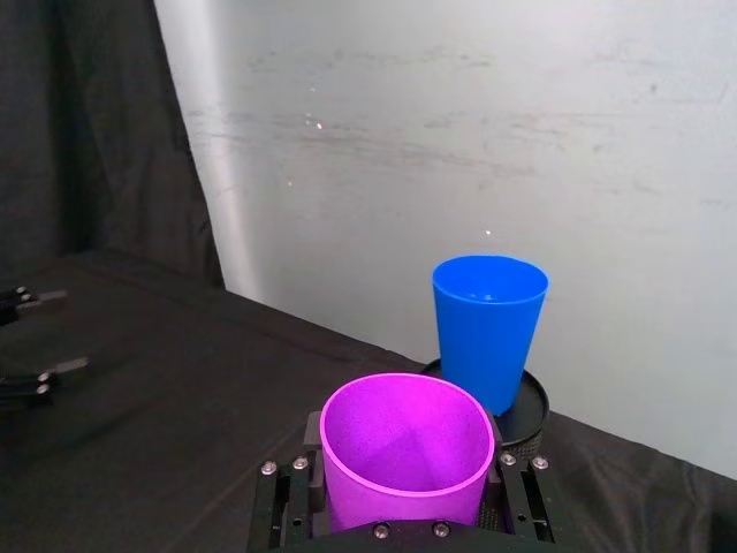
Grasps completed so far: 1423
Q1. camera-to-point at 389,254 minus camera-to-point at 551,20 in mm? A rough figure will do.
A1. Roughly 276 millimetres farther from the camera.

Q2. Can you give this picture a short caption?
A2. Two bright cups against a pale wall

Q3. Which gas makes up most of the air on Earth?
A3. Nitrogen

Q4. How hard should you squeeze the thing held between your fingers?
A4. Gently, so it doesn't deform

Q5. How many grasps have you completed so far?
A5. 1423 grasps

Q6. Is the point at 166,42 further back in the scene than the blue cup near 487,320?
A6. yes

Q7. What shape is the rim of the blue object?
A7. Round

